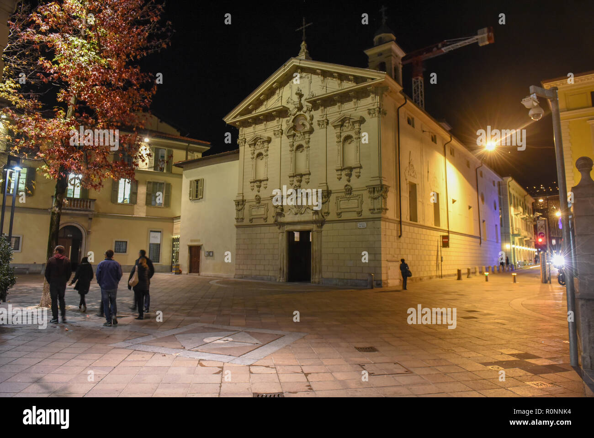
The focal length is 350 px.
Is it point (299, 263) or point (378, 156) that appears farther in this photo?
point (299, 263)

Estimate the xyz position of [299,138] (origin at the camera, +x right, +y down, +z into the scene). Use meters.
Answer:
(0.17, -5.31, 23.31)

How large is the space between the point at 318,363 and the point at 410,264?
1775 centimetres

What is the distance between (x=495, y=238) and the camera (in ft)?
141

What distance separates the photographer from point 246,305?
40.7ft

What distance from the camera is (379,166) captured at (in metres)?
19.8

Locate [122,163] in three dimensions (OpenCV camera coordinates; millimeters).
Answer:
(-5987, -1910, 12023)

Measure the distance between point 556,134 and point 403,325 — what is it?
544 cm

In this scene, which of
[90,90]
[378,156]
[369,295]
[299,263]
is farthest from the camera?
[299,263]

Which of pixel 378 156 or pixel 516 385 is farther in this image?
pixel 378 156

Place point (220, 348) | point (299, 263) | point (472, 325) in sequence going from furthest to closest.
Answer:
point (299, 263) → point (472, 325) → point (220, 348)

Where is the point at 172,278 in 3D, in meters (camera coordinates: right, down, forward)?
(-8.56, 4.12, 24.14)

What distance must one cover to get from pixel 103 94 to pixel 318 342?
10102mm

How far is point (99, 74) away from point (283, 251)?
1463cm

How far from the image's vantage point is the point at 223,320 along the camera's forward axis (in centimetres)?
944

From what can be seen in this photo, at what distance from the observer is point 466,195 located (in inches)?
1310

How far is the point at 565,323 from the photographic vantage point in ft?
30.0

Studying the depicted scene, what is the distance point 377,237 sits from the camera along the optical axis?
63.4 ft

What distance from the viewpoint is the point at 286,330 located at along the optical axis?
328 inches

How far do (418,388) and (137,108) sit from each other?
38.5ft

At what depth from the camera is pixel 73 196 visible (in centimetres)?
2927

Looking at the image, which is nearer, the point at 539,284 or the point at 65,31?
the point at 65,31
